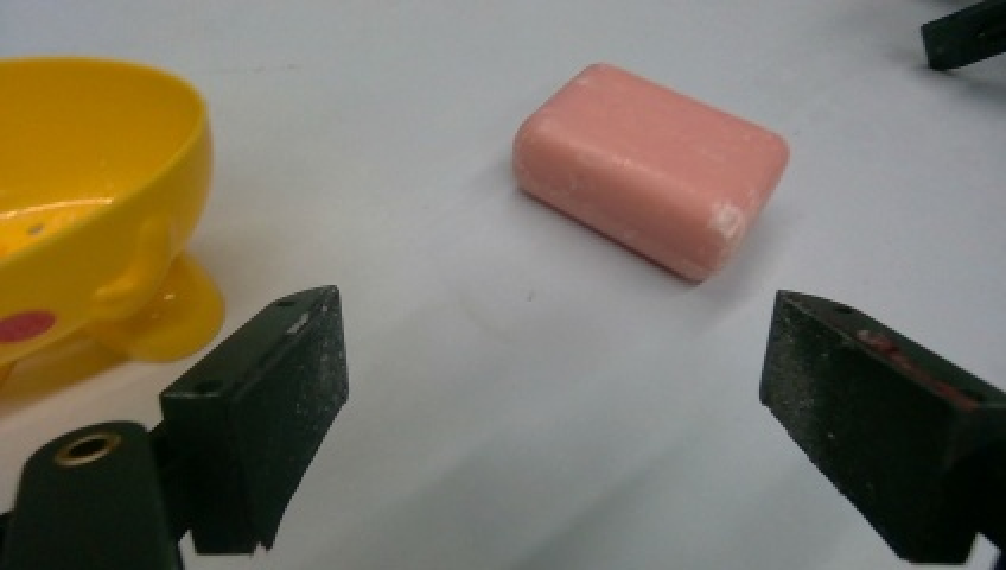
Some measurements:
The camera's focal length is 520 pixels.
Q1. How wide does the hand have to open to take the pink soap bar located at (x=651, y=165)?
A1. About 73 millimeters

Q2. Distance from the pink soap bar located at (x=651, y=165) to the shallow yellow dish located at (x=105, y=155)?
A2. About 150 millimeters

